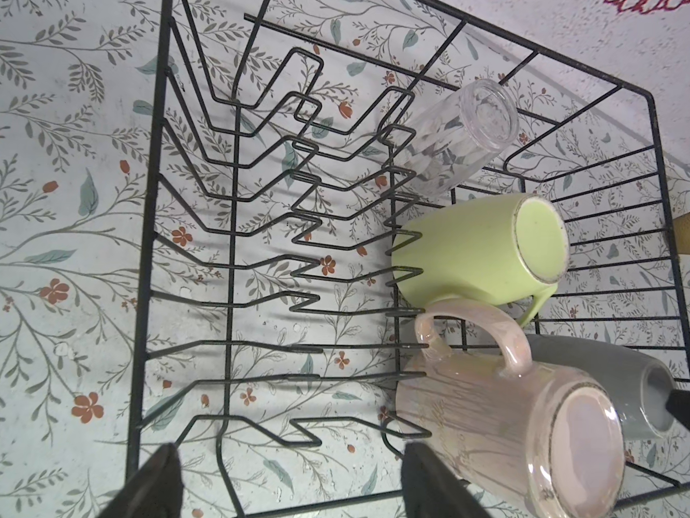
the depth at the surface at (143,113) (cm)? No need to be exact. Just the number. 26
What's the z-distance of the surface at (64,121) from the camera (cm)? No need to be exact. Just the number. 23
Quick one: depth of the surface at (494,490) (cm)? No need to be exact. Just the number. 22
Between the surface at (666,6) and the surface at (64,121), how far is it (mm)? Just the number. 672
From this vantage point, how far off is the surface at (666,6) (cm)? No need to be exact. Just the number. 49
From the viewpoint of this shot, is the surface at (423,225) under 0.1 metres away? no
